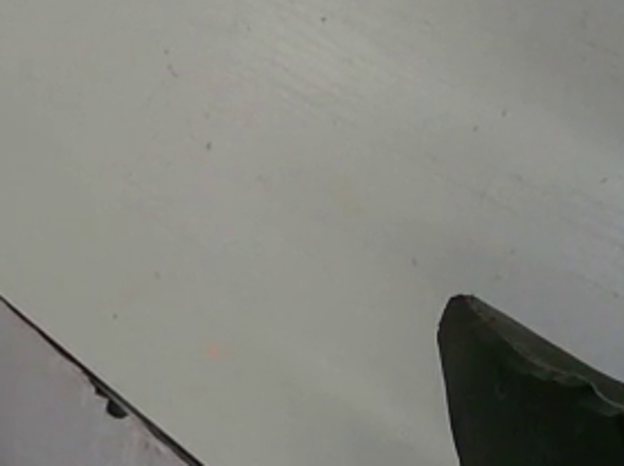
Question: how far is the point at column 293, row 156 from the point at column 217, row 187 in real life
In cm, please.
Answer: 4.1 centimeters

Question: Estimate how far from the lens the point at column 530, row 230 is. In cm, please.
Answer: 27.0 centimeters

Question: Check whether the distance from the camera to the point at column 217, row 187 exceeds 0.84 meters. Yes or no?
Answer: no

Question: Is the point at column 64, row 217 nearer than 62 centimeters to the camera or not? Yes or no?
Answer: yes

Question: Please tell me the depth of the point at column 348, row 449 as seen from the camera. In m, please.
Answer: 0.329 meters

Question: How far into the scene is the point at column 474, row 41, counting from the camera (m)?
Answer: 0.267 meters

